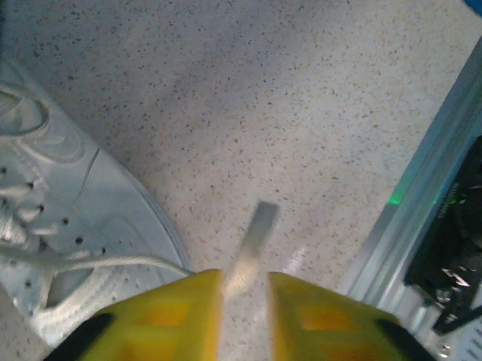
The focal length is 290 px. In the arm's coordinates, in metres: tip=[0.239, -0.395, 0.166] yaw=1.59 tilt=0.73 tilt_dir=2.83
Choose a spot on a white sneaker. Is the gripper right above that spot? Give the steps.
White sneaker: at (72, 206)
Going straight down, the gripper lands at: (194, 260)
Gap right in the picture ≈ -0.076 m
Gap up in the picture ≈ 0.033 m
Picture right, in the arm's axes = (cos(yaw), sin(yaw)) = (cos(1.59), sin(1.59)) = (-0.019, 1.000)
Picture up, in the arm's axes = (-sin(yaw), cos(yaw)) = (-1.000, -0.019)
Move = gap right · picture right + gap up · picture up = -0.076 · (-0.019, 1.000) + 0.033 · (-1.000, -0.019) = (-0.032, -0.077) m
Goal = tip + move = (0.239, -0.395) + (-0.032, -0.077) = (0.207, -0.472) m
Length of the move = √((-0.032)² + (-0.077)²) = 0.083 m
Lined up (within 0.02 m)? 0.083 ≥ 0.02, so no
